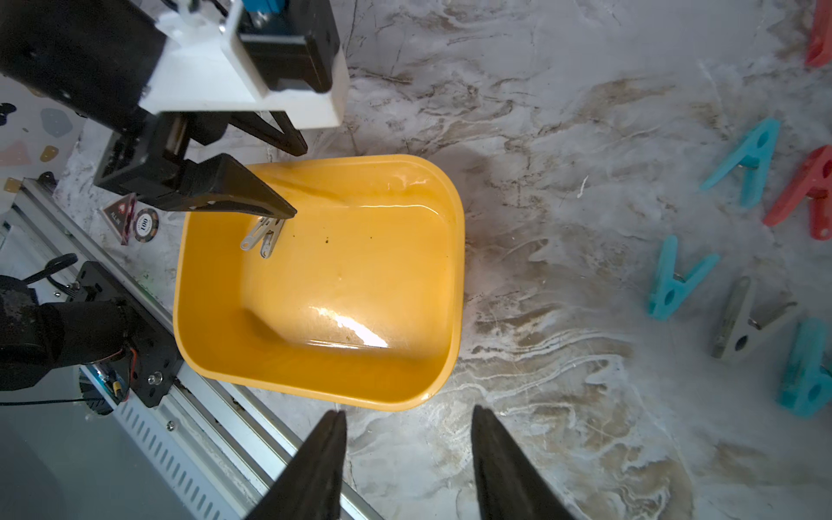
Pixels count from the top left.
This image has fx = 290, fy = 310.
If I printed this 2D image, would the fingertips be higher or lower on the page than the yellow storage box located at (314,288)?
Lower
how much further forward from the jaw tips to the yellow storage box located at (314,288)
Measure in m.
0.179 metres
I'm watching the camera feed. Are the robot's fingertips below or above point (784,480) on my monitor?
Above
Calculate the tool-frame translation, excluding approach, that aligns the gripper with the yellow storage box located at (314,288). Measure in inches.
Left: 3.8 inches; down: 2.5 inches
